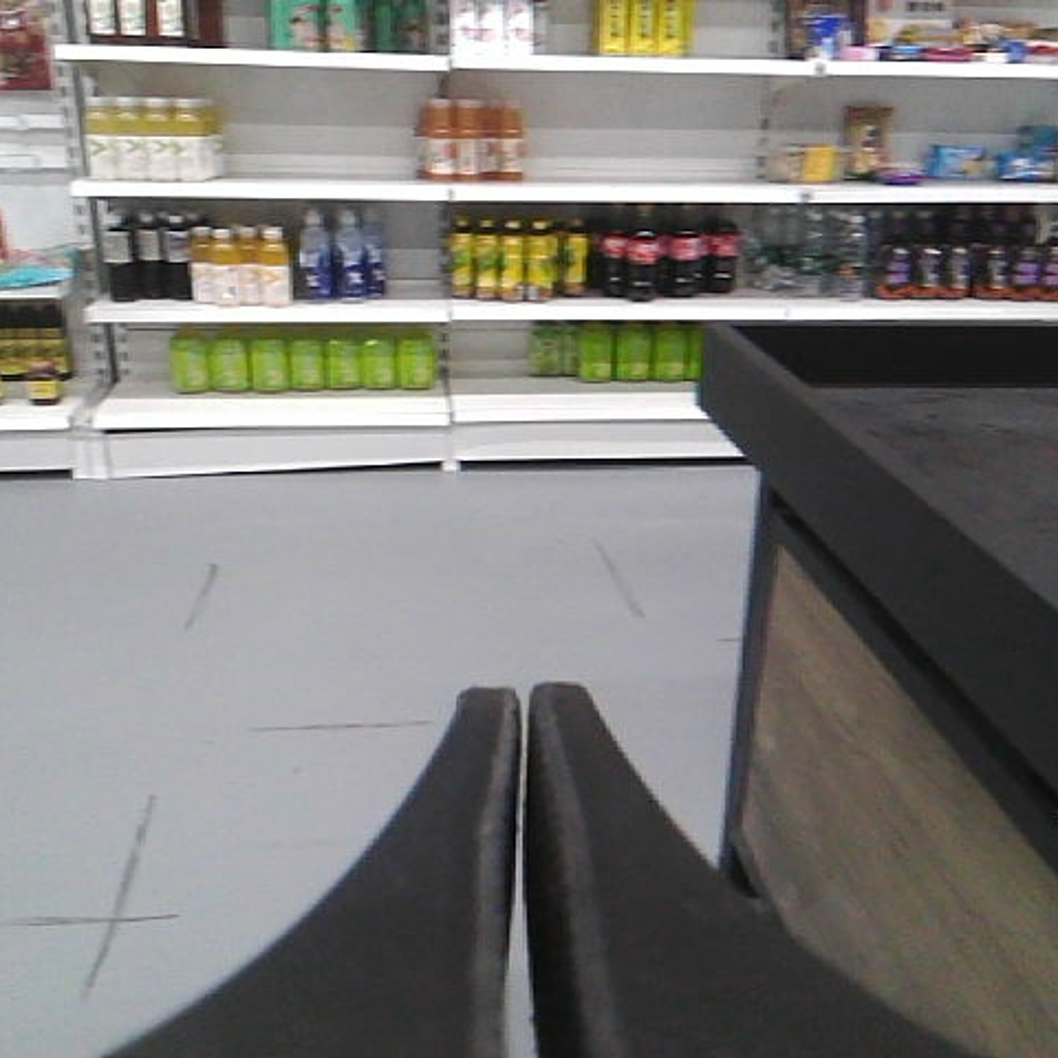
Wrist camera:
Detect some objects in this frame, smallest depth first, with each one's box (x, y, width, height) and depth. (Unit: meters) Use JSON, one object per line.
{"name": "white store shelf", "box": [53, 44, 397, 29], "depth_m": 2.450}
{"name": "white store shelf", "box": [71, 176, 379, 27], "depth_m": 2.600}
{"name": "orange juice bottle", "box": [209, 227, 33, 79], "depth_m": 2.645}
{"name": "yellow bottle", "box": [258, 227, 35, 79], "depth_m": 2.648}
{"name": "dark soda bottle", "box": [134, 209, 31, 91], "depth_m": 2.683}
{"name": "dark soda bottle", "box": [101, 212, 40, 90], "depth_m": 2.690}
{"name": "dark soda bottle", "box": [161, 214, 31, 86], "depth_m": 2.694}
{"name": "clear bottle", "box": [298, 207, 37, 95], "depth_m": 2.718}
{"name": "green bottle", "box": [170, 328, 39, 67], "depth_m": 2.808}
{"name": "dark soda bottle", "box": [626, 205, 35, 97], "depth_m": 2.809}
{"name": "green bottle", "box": [249, 335, 40, 57], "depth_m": 2.832}
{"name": "dark soda bottle", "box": [668, 209, 40, 89], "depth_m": 2.840}
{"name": "green bottle", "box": [359, 333, 40, 57], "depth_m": 2.883}
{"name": "dark soda bottle", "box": [705, 216, 36, 77], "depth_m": 2.883}
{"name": "green bottle", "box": [397, 331, 42, 59], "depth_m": 2.886}
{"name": "green bottle", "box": [577, 322, 38, 59], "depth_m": 3.006}
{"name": "green bottle", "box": [615, 322, 37, 59], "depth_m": 3.021}

